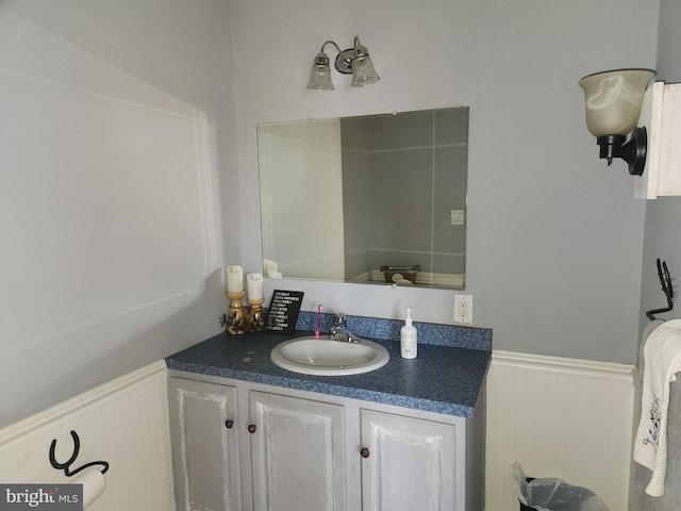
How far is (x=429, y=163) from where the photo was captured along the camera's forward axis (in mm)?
1860

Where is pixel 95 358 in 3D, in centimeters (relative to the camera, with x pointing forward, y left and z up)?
(156, 85, -35)

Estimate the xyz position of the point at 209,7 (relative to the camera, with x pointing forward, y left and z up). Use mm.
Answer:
(2006, 581, 1093)

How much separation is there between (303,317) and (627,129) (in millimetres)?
1486

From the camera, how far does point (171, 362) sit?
71.8 inches

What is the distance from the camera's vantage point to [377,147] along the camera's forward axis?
193 cm

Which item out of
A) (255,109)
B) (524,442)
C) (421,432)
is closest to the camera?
(421,432)

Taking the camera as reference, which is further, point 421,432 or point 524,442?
point 524,442

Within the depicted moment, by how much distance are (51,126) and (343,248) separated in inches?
46.9

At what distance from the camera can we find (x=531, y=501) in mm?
1737

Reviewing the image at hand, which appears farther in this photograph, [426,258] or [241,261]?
[241,261]

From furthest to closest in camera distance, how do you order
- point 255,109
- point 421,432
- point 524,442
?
point 255,109, point 524,442, point 421,432

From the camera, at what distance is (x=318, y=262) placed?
7.05 ft

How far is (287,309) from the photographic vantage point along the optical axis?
83.8 inches

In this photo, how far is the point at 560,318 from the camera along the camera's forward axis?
1.71 meters

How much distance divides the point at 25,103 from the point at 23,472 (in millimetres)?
1085

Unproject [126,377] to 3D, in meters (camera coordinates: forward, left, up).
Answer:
(1.67, 0.79, -0.45)

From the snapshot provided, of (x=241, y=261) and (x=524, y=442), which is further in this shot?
(x=241, y=261)

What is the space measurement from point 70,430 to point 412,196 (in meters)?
1.49

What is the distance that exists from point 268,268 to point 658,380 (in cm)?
166

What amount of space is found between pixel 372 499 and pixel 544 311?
3.05 ft

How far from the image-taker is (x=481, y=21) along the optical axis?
67.0 inches

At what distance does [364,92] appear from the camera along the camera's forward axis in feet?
6.33
